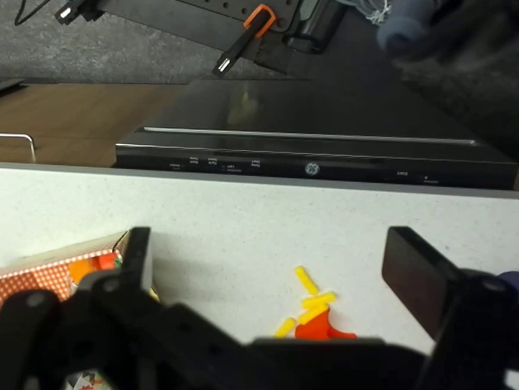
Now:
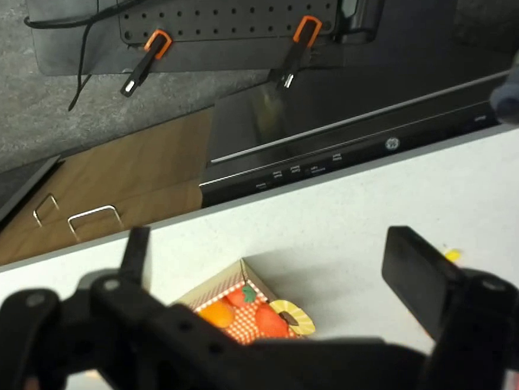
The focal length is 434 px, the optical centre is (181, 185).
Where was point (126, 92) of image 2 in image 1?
[60, 18]
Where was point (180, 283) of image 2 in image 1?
[64, 235]
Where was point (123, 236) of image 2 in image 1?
[22, 167]
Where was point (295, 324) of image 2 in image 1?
hidden
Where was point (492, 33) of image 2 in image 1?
[477, 112]
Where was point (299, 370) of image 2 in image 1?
on the gripper
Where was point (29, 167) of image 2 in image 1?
out of view
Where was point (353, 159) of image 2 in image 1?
[269, 170]
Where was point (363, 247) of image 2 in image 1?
[248, 259]
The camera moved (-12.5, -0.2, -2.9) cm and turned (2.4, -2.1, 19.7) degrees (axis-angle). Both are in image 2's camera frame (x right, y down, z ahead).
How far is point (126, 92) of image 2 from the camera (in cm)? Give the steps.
Match in image 1: (60, 18)
Lens distortion: small
Corrected for the turn = (60, 18) rotated by (-2.4, 2.1, -19.7) degrees = (33, 86)
Disparity in x = 33 - 126 = -93 px
Pixels from centre = 33 - 181 = -148 px
Depth = (focal length × move right - pixels from centre × move ahead) / disparity = (434 × (-12.5) - (-148) × (-2.9)) / (-93) = (-5425 - 429.2) / (-93) = -5854.2 / (-93) = 62.9 cm
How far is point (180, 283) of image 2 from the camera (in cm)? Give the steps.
Match in image 1: (64, 235)
Lens distortion: small
Corrected for the turn = (64, 235) rotated by (-2.4, 2.1, -19.7) degrees = (106, 287)
Disparity in x = 106 - 180 = -74 px
Pixels from centre = 106 - 181 = -75 px
Depth = (focal length × move right - pixels from centre × move ahead) / disparity = (434 × (-12.5) - (-75) × (-2.9)) / (-74) = (-5425 - 217.5) / (-74) = -5642.5 / (-74) = 76.2 cm
